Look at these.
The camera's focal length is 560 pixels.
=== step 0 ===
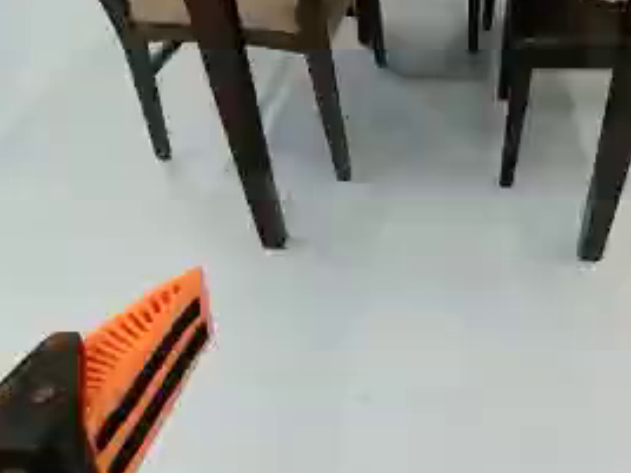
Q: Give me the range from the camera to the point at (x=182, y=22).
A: 1207 millimeters.
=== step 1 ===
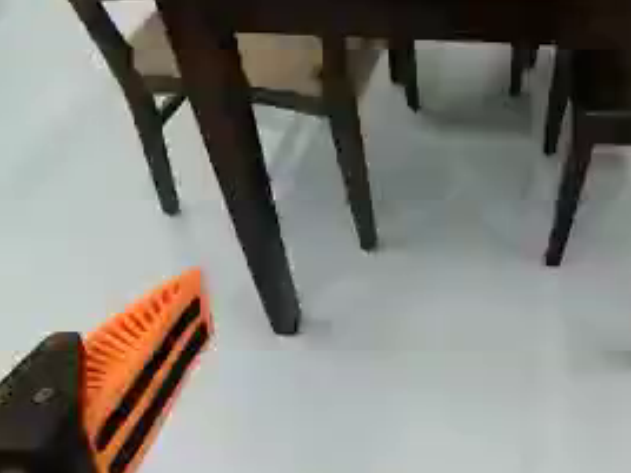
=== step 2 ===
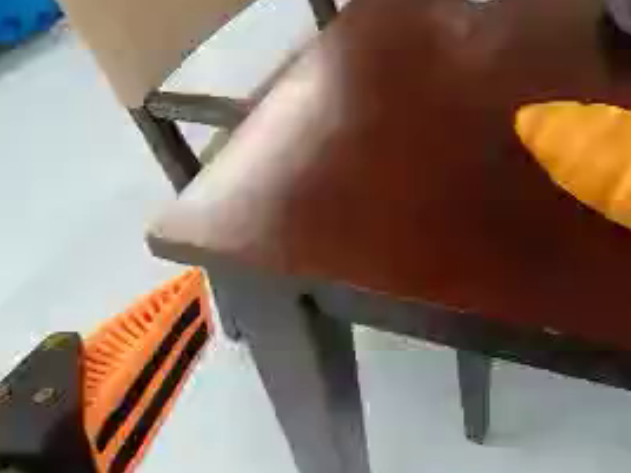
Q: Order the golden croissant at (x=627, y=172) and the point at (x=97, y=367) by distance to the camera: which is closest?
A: The point at (x=97, y=367).
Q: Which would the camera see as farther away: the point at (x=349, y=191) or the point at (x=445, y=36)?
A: The point at (x=445, y=36).
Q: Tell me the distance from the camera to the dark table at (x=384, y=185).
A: 344 millimeters.
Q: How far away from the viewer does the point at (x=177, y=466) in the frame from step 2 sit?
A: 1044 millimeters.
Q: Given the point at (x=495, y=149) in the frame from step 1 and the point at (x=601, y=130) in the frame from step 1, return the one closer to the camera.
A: The point at (x=601, y=130) in the frame from step 1.
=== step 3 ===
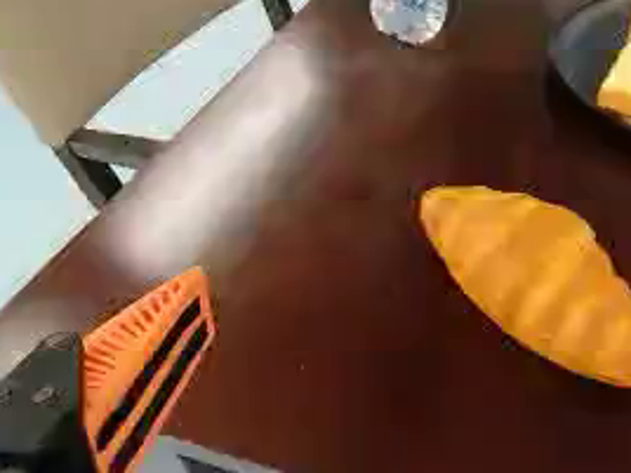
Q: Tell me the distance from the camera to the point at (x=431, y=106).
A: 393 millimeters.
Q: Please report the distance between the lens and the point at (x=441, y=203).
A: 291 millimeters.
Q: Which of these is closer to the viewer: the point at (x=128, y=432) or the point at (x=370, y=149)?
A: The point at (x=128, y=432).
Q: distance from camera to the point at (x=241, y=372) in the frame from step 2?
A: 1132 millimeters.
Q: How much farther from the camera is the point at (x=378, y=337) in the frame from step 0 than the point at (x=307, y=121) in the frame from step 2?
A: 726 millimeters.
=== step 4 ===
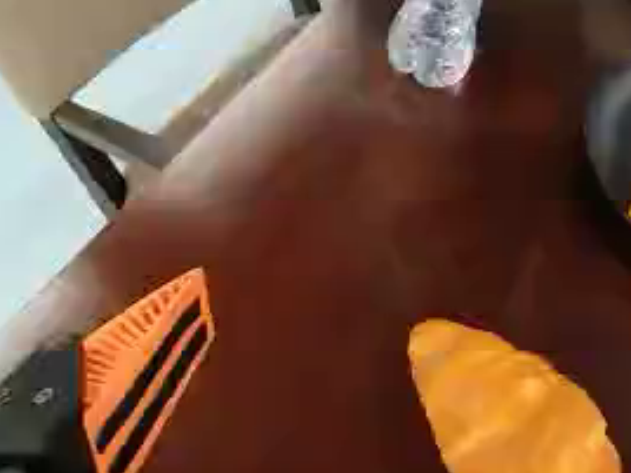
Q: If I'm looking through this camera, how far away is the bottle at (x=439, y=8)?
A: 394 millimeters.
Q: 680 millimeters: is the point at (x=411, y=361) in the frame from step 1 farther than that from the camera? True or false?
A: True.
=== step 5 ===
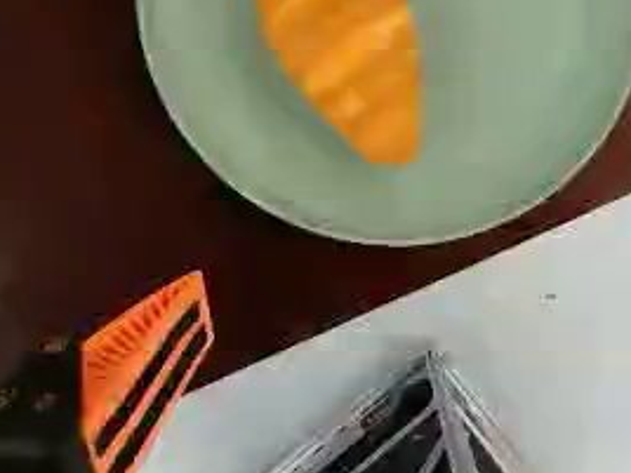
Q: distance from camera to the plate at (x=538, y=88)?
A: 268 millimeters.
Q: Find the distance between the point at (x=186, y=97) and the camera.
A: 287 millimeters.
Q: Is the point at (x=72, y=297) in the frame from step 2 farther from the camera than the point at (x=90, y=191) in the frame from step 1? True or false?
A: False.
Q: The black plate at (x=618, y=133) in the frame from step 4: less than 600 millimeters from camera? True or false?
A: True.
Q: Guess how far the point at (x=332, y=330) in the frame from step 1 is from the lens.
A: 1143 millimeters.
